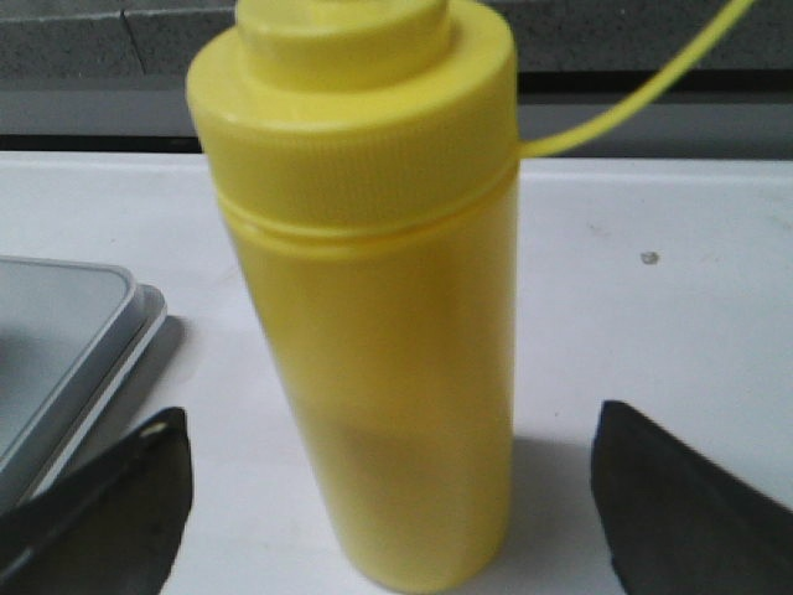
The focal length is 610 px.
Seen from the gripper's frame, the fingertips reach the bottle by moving 9 millimetres to the left, 61 millimetres up and 2 millimetres back.
